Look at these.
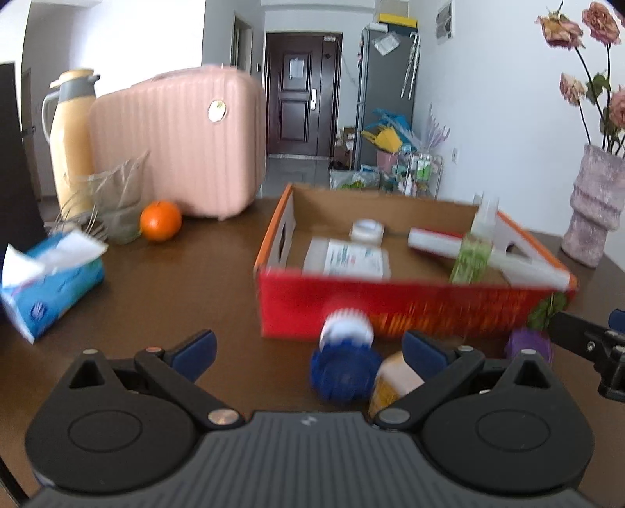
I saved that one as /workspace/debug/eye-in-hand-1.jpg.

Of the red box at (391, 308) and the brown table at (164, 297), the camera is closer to the red box.
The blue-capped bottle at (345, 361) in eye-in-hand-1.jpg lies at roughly 0.216 m from the camera.
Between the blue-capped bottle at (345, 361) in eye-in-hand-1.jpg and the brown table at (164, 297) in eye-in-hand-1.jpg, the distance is 0.205 m.
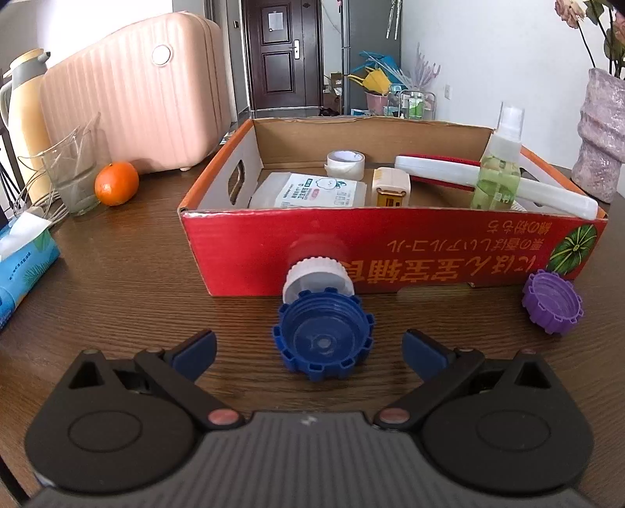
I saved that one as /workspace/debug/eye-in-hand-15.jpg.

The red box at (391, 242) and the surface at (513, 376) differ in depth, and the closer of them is the surface at (513, 376).
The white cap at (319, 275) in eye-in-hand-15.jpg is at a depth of 0.164 m.
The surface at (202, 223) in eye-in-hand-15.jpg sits 0.155 m from the camera.
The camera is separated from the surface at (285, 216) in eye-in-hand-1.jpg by 0.346 m.
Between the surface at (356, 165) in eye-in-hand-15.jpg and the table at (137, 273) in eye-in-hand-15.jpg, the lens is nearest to the table at (137, 273) in eye-in-hand-15.jpg.
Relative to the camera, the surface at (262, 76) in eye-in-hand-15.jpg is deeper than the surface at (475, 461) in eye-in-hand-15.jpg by 3.865 m.
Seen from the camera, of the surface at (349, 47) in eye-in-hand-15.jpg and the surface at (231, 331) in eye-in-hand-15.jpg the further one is the surface at (349, 47) in eye-in-hand-15.jpg.
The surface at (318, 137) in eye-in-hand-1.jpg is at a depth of 4.469 m.
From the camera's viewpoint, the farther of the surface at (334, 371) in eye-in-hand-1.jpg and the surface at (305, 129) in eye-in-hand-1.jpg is the surface at (305, 129) in eye-in-hand-1.jpg.
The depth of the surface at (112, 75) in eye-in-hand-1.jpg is 2.059 m.
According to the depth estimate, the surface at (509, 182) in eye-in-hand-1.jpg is 1.055 m from the camera.
